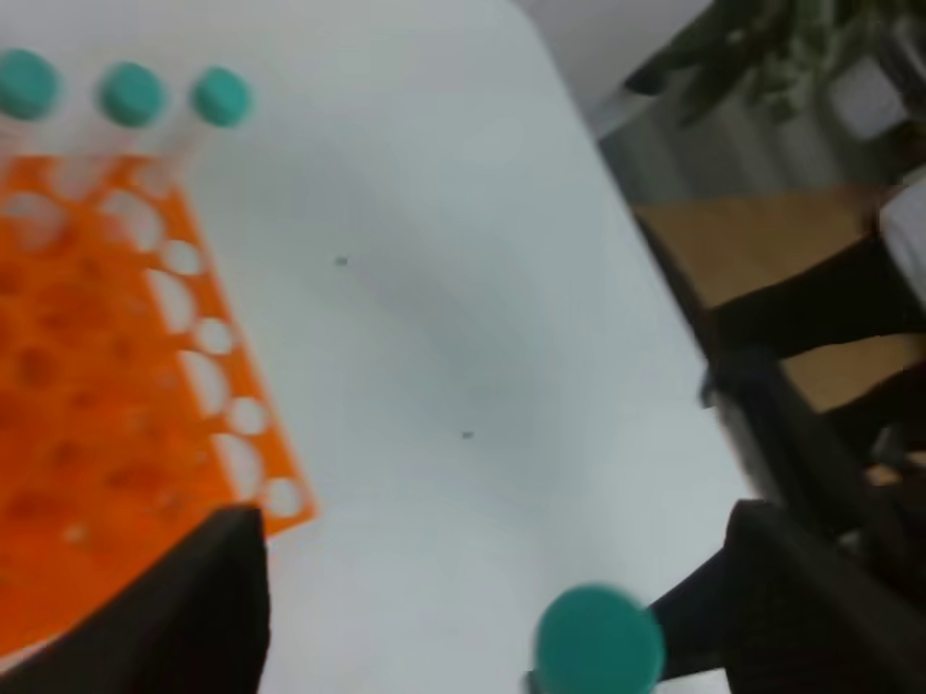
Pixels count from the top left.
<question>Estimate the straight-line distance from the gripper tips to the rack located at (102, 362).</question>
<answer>About 24.5 cm from the rack located at (102, 362).</answer>
